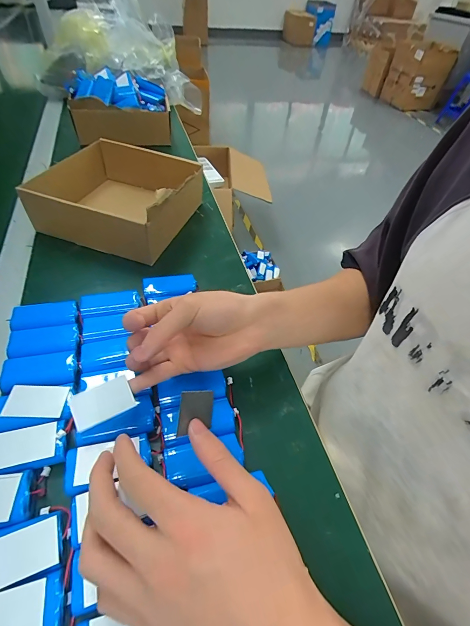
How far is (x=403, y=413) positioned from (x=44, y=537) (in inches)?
10.99

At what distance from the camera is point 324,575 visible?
247 millimetres

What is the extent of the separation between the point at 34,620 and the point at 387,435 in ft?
0.899

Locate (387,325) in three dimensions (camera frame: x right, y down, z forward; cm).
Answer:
(12.2, 1.0, 24.8)

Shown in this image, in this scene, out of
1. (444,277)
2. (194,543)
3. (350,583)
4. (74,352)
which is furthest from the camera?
(74,352)

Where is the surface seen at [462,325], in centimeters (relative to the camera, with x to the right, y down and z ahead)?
(14.0, 0.8, 19.1)

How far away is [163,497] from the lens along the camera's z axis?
18.5 cm

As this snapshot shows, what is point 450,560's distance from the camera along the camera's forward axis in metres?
0.220

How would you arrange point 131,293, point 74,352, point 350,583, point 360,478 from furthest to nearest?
point 131,293, point 74,352, point 360,478, point 350,583

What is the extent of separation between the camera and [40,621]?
0.197 m

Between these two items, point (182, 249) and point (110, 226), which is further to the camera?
point (182, 249)

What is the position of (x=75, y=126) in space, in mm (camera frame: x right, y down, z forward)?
(-345, -402, 670)

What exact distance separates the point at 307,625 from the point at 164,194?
42.4 centimetres

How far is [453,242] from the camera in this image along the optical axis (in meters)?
0.206

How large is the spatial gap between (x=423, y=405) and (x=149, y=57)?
103.2 centimetres

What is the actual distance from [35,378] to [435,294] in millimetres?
354

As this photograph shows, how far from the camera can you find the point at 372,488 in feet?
0.911

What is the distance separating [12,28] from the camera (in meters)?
1.362

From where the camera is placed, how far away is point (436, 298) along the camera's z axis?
0.208 m

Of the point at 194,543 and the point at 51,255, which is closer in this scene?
the point at 194,543

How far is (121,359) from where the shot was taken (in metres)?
0.333

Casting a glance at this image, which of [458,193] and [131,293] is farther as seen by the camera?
[131,293]

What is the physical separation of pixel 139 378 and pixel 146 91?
2.400 feet
